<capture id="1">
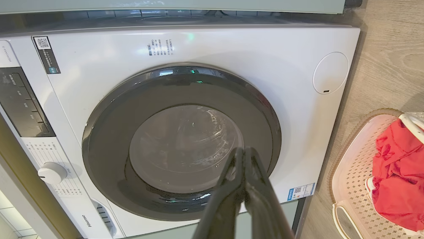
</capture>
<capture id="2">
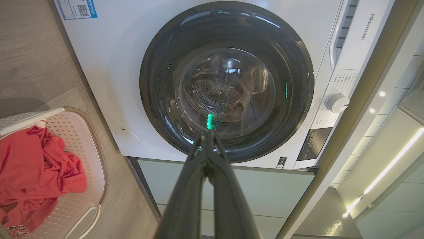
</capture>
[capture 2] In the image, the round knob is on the right.
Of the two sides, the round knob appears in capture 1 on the left.
